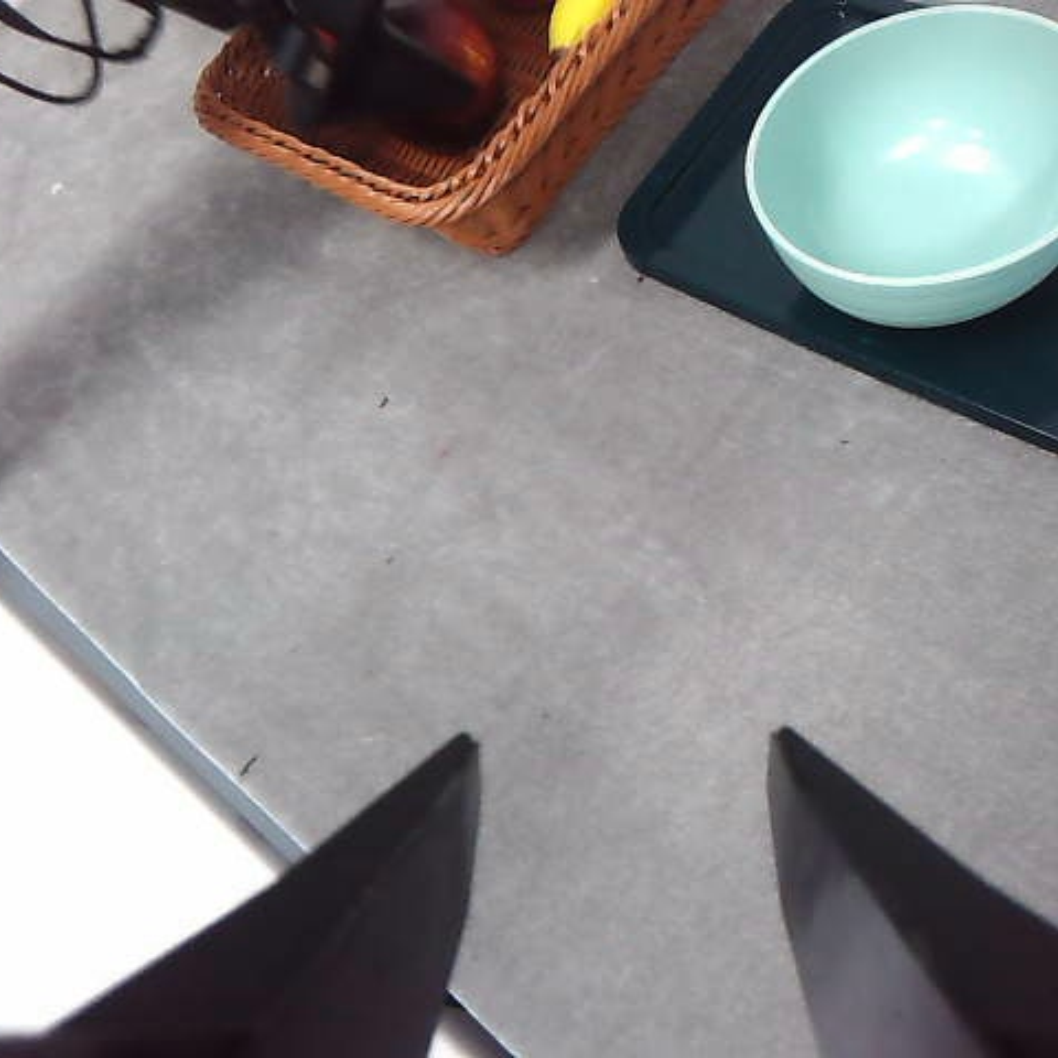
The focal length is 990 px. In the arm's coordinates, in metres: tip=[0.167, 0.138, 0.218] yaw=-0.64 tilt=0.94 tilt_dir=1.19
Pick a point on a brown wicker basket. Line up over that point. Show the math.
Brown wicker basket: pixel (486, 197)
Where the gripper would land: (846, 957)
Gap right in the picture ≈ -0.100 m
Gap up in the picture ≈ 0.268 m
Picture right, in the arm's axes = (cos(yaw), sin(yaw)) = (cos(-0.64), sin(-0.64)) = (0.802, -0.597)
Picture up, in the arm's axes = (-sin(yaw), cos(yaw)) = (0.597, 0.802)
Move = gap right × picture right + gap up × picture up = -0.100 × (0.802, -0.597) + 0.268 × (0.597, 0.802) = (0.080, 0.275) m
Target = tip + move = (0.167, 0.138) + (0.080, 0.275) = (0.247, 0.413) m
Distance to move = √(0.080² + 0.275²) = 0.286 m
Lined up already (within 0.02 m)? 0.286 ≥ 0.02, so no
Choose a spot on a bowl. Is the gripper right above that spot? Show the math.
Bowl: pixel (933, 159)
Where the gripper would land: (846, 957)
Gap right in the picture ≈ 0.066 m
Gap up in the picture ≈ 0.281 m
Picture right, in the arm's axes = (cos(yaw), sin(yaw)) = (cos(-0.64), sin(-0.64)) = (0.802, -0.597)
Picture up, in the arm's axes = (-sin(yaw), cos(yaw)) = (0.597, 0.802)
Move = gap right × picture right + gap up × picture up = 0.066 × (0.802, -0.597) + 0.281 × (0.597, 0.802) = (0.221, 0.186) m
Target = tip + move = (0.167, 0.138) + (0.221, 0.186) = (0.388, 0.324) m
Distance to move = √(0.221² + 0.186²) = 0.289 m
Lined up (within 0.02 m)? 0.289 ≥ 0.02, so no
